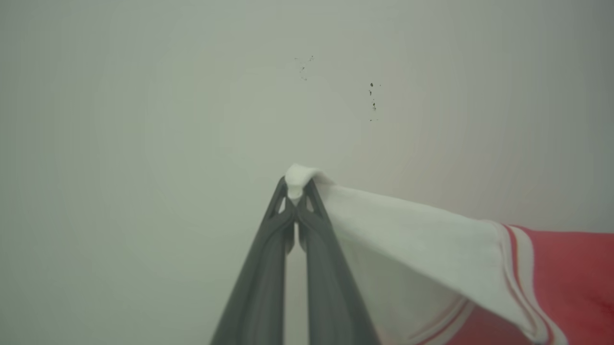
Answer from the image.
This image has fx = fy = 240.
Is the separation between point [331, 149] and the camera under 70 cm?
Yes
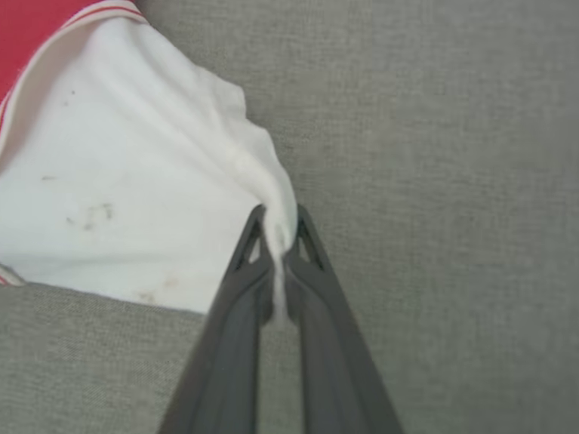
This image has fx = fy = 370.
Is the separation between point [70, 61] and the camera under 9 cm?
No
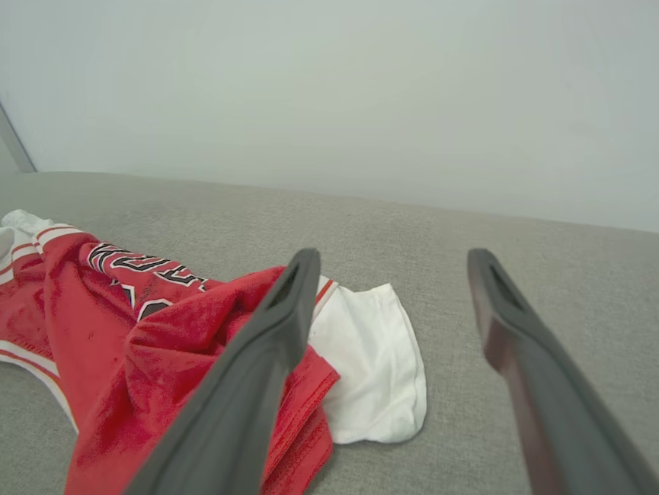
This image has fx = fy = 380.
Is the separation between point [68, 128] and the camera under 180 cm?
Yes
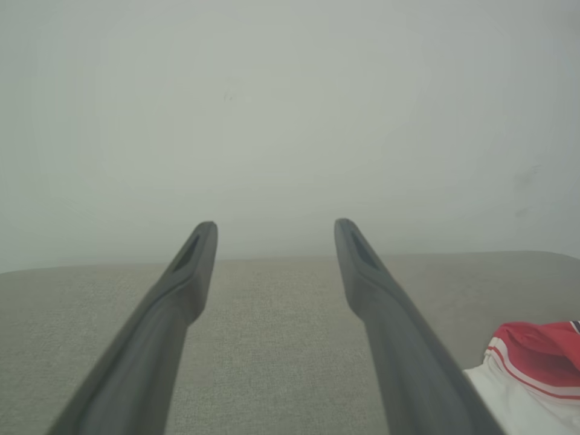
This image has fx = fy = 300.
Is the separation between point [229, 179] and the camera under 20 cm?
No
